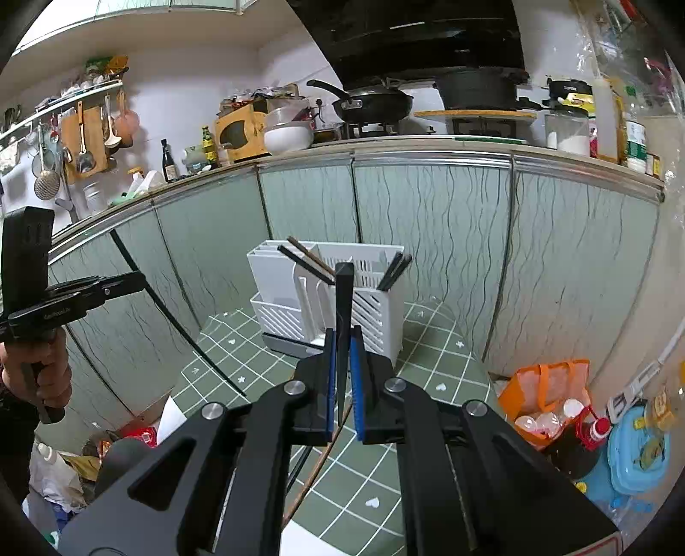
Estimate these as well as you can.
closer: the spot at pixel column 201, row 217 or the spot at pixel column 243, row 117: the spot at pixel column 201, row 217
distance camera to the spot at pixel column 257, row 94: 1006mm
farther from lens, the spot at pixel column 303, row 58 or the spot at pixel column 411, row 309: the spot at pixel column 303, row 58
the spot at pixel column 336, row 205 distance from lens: 830mm
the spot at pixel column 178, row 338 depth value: 823mm
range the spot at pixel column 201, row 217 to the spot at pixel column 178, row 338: 452mm
